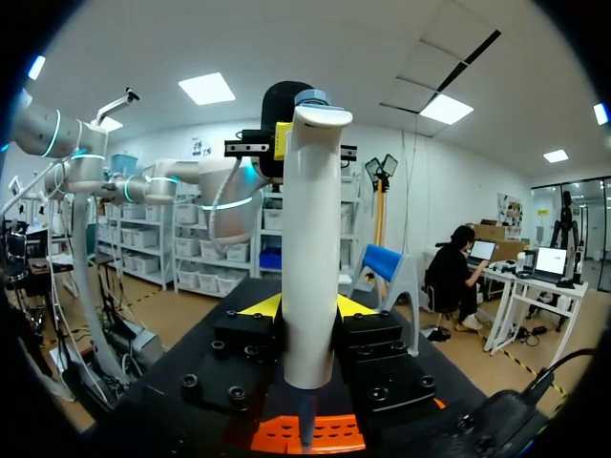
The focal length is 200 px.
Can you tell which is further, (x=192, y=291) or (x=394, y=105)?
(x=192, y=291)

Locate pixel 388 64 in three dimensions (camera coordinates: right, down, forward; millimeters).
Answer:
(759, -1533, 1394)

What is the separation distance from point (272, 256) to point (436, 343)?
197.2 centimetres

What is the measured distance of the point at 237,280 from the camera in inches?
87.91

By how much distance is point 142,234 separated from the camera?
225.4 cm

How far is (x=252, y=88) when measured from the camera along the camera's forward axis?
1991 mm

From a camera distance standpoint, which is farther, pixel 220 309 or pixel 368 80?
pixel 368 80

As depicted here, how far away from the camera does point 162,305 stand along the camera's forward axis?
1.76 metres

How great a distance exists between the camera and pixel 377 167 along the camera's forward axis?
2201 millimetres

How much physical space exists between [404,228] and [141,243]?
394.8 centimetres

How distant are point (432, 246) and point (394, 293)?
265.3cm

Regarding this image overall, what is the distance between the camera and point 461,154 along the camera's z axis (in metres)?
2.78

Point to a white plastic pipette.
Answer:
[310, 249]

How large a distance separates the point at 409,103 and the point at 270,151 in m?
2.68

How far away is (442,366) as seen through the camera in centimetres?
30.6

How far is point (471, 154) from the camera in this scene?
9.104 ft

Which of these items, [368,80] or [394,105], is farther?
[394,105]

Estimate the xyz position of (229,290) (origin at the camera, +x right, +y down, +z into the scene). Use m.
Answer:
(-0.955, 0.812, 2.179)
